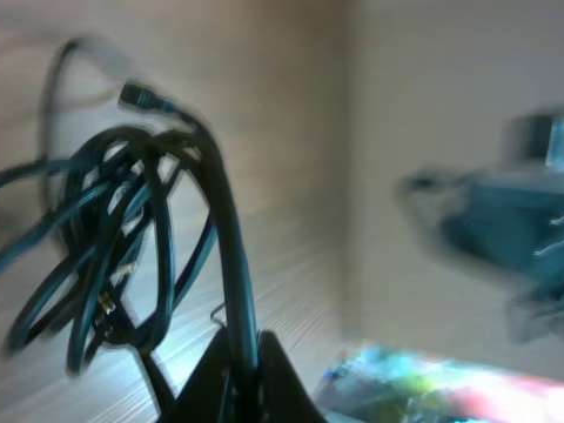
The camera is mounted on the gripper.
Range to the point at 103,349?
0.292 m.
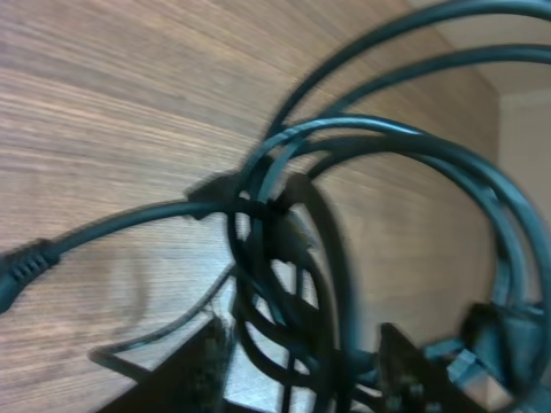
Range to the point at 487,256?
0.689 m.
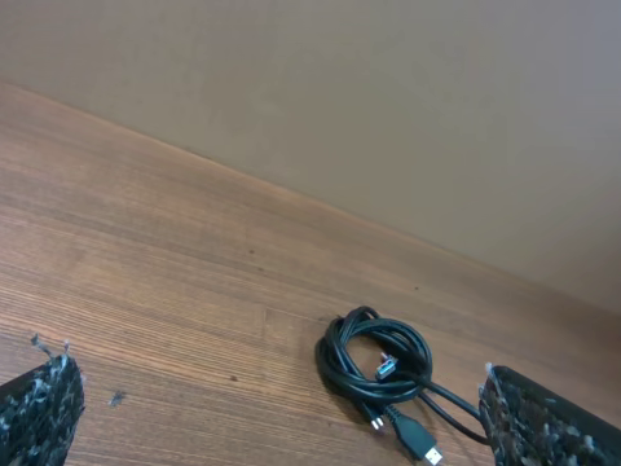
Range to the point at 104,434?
0.231 m.
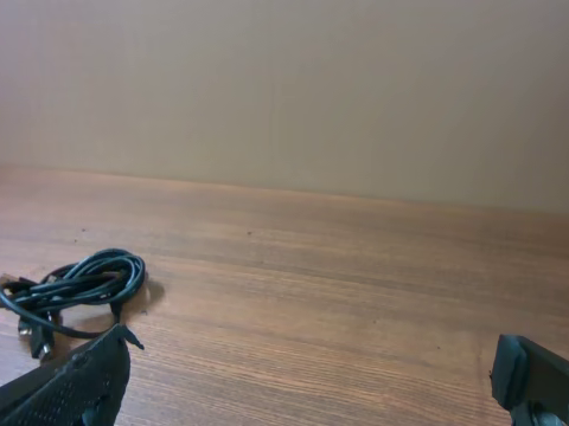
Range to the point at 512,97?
0.498 m.
